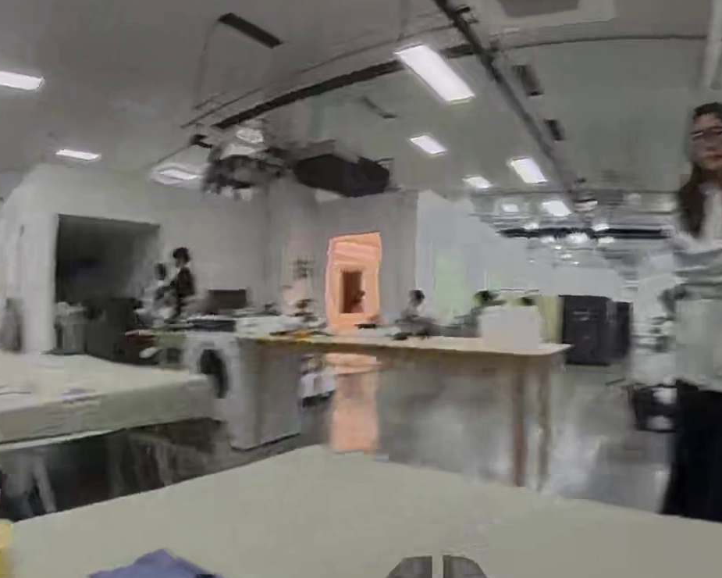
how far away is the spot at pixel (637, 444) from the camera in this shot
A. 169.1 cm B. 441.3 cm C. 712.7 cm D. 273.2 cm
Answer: D.
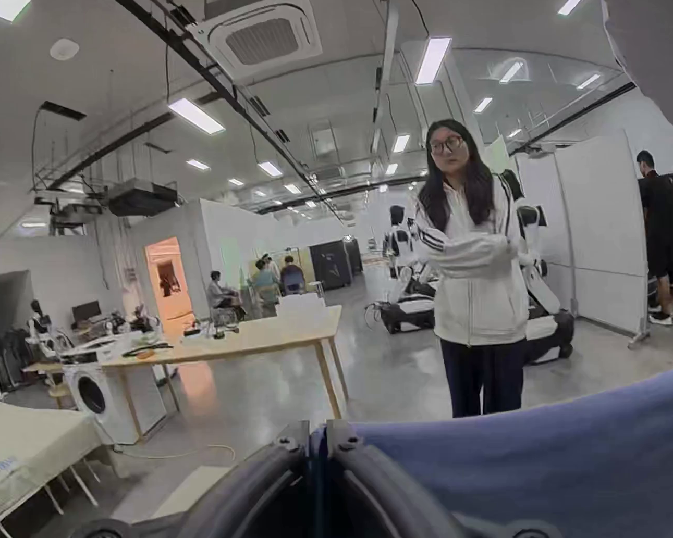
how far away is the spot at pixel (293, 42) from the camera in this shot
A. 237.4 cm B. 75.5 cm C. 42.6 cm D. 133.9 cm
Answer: A.
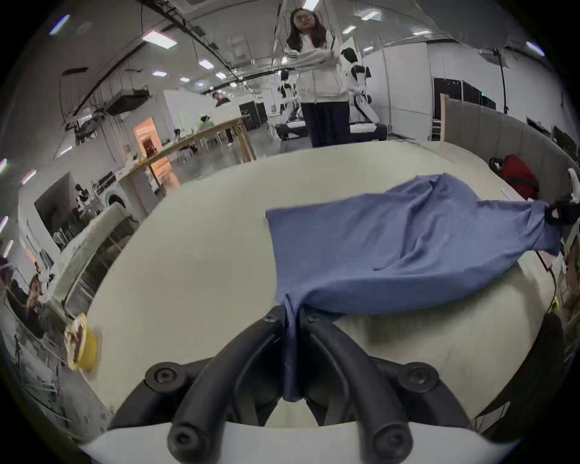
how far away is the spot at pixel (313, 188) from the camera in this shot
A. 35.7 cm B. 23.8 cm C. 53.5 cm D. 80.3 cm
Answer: C.
